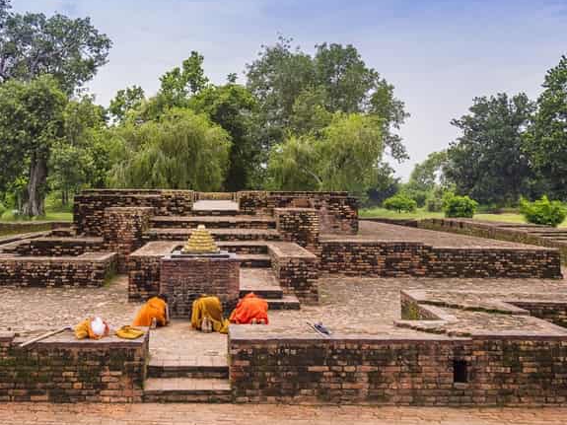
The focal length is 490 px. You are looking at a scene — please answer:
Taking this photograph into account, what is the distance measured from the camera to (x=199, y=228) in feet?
25.3

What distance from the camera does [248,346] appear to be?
473 cm

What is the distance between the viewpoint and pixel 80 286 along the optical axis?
29.2ft

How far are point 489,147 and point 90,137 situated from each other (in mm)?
38296

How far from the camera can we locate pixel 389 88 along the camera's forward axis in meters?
35.4

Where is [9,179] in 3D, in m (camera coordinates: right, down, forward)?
(-15.35, -1.81, 25.93)

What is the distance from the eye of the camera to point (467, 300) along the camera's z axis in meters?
6.74

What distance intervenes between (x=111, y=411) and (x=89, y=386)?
356 millimetres

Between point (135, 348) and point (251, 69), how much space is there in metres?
32.7

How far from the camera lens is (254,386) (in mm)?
4696

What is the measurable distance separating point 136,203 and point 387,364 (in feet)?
31.1

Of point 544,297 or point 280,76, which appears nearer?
point 544,297

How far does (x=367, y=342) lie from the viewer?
4891 mm

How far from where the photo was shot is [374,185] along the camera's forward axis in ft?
88.1

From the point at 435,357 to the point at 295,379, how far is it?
1.36 metres

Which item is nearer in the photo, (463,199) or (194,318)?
(194,318)

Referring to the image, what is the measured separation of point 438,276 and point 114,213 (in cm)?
735

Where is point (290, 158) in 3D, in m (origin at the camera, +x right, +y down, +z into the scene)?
(0.29, -2.68, 24.45)

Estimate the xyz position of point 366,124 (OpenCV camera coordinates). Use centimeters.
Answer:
(411, -446, 2554)

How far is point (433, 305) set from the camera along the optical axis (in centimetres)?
656

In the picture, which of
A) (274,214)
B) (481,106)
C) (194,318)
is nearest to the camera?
(194,318)

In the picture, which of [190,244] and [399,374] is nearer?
[399,374]

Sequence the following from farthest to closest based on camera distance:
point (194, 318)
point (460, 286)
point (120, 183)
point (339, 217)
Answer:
point (120, 183)
point (339, 217)
point (460, 286)
point (194, 318)
